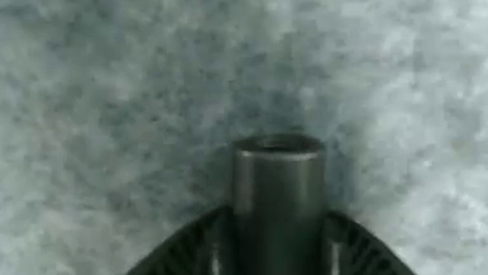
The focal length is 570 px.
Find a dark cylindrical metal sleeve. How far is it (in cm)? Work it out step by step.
Location: (278, 184)
Endpoints: (234, 231), (321, 231)
Size in the image = 321 - 234 = 87 px
Physical size ~ 1.6 cm
Depth = focal length * physical size / size in the image = 570 * 1.6 / 87 = 10.5 cm
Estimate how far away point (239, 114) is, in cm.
11.4
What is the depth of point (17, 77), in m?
0.12
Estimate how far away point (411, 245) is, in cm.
11.8
